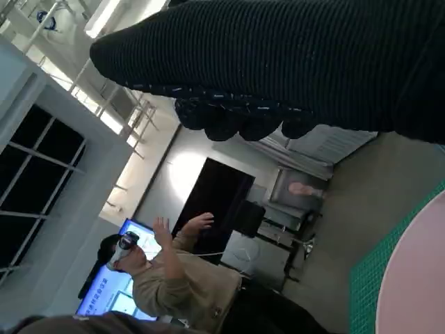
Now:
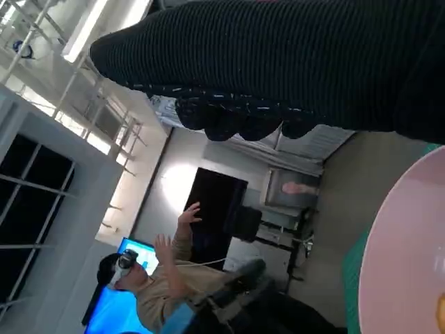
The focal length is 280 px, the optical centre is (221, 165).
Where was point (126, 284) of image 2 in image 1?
[124, 265]
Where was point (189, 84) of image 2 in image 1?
on the gripper
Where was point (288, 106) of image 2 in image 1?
on the gripper
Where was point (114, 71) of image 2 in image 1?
on the gripper
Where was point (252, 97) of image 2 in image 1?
on the gripper
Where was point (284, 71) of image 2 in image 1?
on the gripper
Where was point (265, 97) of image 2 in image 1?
on the gripper
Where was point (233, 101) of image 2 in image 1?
on the gripper
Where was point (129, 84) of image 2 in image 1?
on the gripper
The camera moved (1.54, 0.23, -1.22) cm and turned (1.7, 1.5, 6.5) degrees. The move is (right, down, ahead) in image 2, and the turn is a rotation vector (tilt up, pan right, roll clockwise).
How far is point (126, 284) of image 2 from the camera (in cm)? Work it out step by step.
Same point in image 1: (124, 265)
Lens distortion: small
Corrected for the turn = (124, 265) rotated by (-1.7, -1.5, -6.5) degrees = (127, 286)
Disparity in y = 286 - 284 = 2 px, too small to triangulate
Depth by eye ≈ 128.3 cm
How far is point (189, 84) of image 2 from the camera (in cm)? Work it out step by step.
Same point in image 1: it moves with the camera, so can't triangulate
Depth by eye ≈ 7.5 cm
